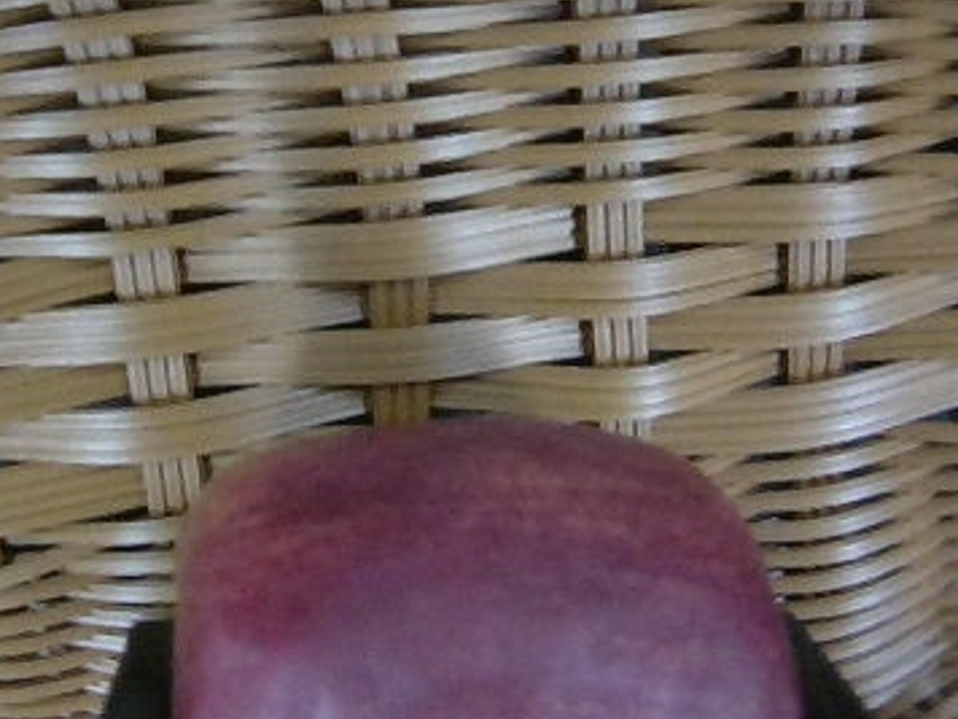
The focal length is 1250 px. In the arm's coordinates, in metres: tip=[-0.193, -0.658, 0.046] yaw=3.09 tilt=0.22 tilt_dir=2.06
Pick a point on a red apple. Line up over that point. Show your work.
Red apple: pixel (491, 639)
Spot straight below the gripper: (423, 545)
Offset right in the picture ≈ -0.002 m
Offset up in the picture ≈ 0.027 m, after correcting for the viewing angle (in raw pixels, the point is below the landing spot)
Picture right, in the arm's axes = (cos(yaw), sin(yaw)) = (cos(3.09), sin(3.09)) = (-0.999, 0.052)
Picture up, in the arm's axes = (-sin(yaw), cos(yaw)) = (-0.052, -0.999)
Move = offset right * picture right + offset up * picture up = -0.002 * (-0.999, 0.052) + 0.027 * (-0.052, -0.999) = (0.001, -0.027) m
Target = tip + move = (-0.193, -0.658) + (0.001, -0.027) = (-0.192, -0.685) m
Distance to move = sqrt(0.001^2 + (-0.027)^2) = 0.027 m
Lined up before moving (within 0.02 m)? 0.027 >= 0.02, so no
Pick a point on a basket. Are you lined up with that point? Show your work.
Basket: pixel (114, 33)
Spot straight below the gripper: (423, 545)
Offset right in the picture ≈ -0.038 m
Offset up in the picture ≈ 0.080 m
Picture right, in the arm's axes = (cos(yaw), sin(yaw)) = (cos(3.09), sin(3.09)) = (-0.999, 0.052)
Picture up, in the arm's axes = (-sin(yaw), cos(yaw)) = (-0.052, -0.999)
Move = offset right * picture right + offset up * picture up = -0.038 * (-0.999, 0.052) + 0.080 * (-0.052, -0.999) = (0.034, -0.082) m
Target = tip + move = (-0.193, -0.658) + (0.034, -0.082) = (-0.159, -0.740) m
Distance to move = sqrt(0.034^2 + (-0.082)^2) = 0.089 m
Lined up (within 0.02 m)? 0.089 >= 0.02, so no
